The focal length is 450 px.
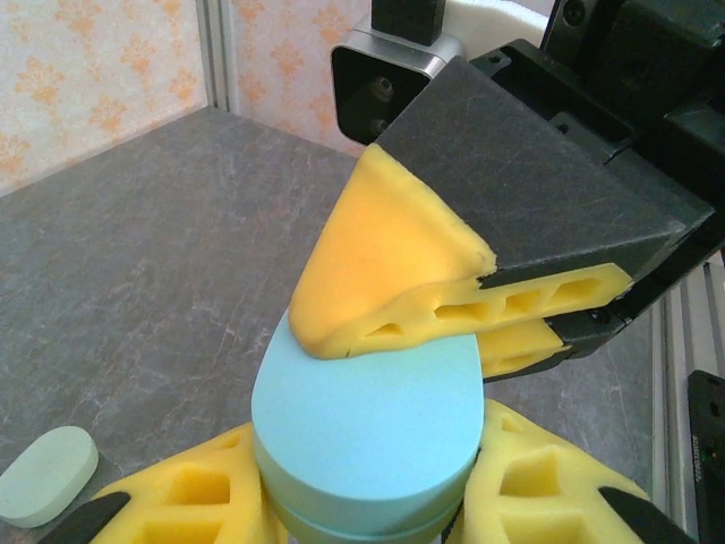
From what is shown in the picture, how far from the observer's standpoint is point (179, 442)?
1.064 feet

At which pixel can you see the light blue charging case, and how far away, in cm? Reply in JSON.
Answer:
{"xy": [363, 414], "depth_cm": 7.2}

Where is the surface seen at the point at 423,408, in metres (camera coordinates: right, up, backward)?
(0.011, -0.022, -0.073)

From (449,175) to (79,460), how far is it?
0.315m

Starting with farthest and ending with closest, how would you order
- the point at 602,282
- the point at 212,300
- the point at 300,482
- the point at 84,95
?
the point at 84,95 > the point at 212,300 > the point at 602,282 > the point at 300,482

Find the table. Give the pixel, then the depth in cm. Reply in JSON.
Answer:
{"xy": [148, 251], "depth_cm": 46.8}

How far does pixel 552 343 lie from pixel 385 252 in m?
0.063

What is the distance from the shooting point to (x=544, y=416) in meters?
0.376

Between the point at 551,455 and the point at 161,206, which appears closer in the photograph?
the point at 551,455

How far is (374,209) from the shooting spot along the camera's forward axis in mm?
81

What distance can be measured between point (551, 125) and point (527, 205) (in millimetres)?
29

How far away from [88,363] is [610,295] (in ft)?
1.287

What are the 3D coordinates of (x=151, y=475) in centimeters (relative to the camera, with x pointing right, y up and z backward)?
(-3.1, -3.1, -6.7)

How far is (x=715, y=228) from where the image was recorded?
0.090 m

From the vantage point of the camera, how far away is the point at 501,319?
0.288ft

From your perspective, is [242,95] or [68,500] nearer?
[68,500]

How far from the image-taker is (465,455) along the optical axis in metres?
0.067

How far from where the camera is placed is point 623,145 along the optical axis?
9.1 centimetres

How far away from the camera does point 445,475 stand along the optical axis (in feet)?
0.211
